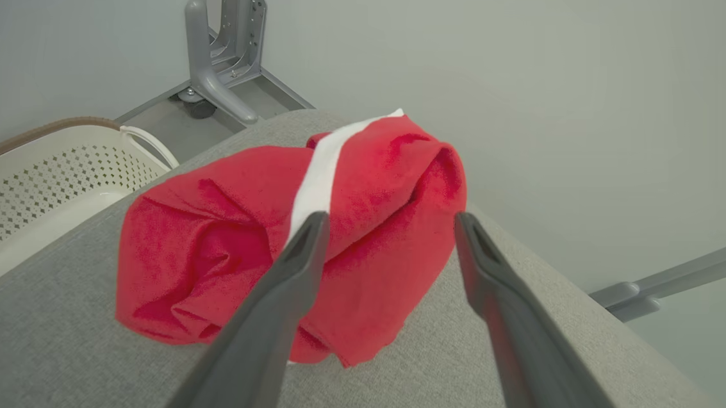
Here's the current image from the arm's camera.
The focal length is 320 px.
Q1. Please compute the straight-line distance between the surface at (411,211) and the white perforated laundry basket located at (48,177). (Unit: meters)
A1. Approximately 0.597 m.

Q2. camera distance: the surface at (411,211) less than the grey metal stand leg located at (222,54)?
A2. yep

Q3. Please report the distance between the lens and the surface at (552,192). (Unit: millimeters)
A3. Depth: 577 mm.

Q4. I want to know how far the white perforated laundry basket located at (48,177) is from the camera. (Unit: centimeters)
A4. It's roughly 46.4 cm from the lens.

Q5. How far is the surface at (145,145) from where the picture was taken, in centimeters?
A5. Estimated at 56.1 cm.

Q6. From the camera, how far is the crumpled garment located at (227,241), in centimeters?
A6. 17.7 cm from the camera.

